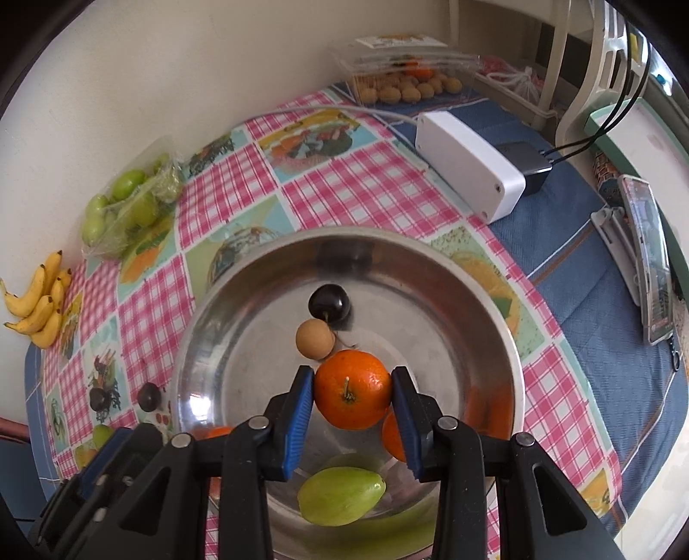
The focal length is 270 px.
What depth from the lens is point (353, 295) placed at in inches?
7.50

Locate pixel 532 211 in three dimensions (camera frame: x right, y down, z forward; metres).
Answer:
(0.171, -0.086, 0.194)

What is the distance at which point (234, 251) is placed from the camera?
226 mm

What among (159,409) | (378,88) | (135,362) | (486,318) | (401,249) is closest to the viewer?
(486,318)

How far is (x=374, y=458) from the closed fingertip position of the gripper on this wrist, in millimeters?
73

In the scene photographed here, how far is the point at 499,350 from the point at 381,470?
0.353ft

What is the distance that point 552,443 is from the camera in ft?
0.43

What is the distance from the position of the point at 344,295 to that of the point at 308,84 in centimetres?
35.8

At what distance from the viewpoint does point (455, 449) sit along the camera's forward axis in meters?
0.06

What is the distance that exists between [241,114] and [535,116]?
44.9cm

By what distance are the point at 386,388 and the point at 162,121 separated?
0.44m

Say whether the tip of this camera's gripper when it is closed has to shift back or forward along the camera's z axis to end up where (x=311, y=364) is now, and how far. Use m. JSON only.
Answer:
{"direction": "forward", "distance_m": 0.053}

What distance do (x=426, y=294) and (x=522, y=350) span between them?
8.4cm

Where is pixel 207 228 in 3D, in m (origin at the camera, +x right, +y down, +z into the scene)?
(-0.148, -0.079, 0.240)

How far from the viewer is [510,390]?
0.414 ft

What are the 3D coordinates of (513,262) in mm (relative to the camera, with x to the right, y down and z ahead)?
(132, -32, 182)

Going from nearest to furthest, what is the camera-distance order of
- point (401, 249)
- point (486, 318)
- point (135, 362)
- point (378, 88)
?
point (486, 318)
point (401, 249)
point (135, 362)
point (378, 88)

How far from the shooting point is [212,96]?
0.836 feet

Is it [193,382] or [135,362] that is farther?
[135,362]

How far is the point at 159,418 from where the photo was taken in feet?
0.60

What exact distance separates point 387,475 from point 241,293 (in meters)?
0.17

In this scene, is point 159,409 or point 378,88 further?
point 378,88

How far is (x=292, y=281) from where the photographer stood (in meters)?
0.20

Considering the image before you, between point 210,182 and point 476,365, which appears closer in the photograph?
point 476,365

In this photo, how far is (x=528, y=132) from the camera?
233 mm

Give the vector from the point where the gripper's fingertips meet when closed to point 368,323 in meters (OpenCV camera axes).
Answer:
(0.012, -0.023, 0.055)

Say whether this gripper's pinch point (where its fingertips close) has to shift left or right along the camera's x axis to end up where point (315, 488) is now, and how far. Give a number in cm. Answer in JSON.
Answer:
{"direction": "left", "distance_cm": 2.1}
